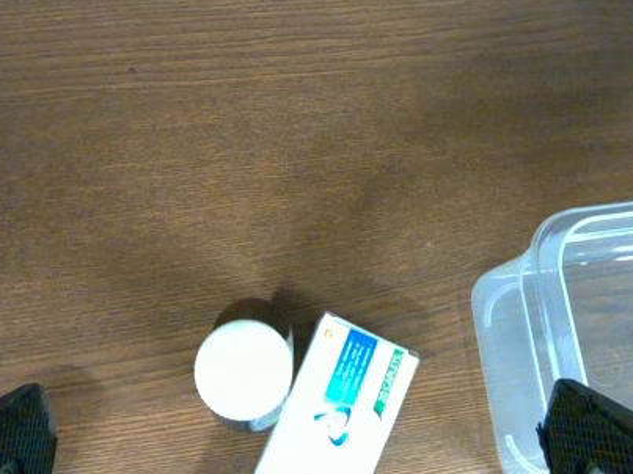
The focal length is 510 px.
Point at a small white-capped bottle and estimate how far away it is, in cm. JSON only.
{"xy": [244, 369], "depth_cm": 15.4}
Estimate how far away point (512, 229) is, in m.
0.287
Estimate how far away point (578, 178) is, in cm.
29.7
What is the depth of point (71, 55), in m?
0.300
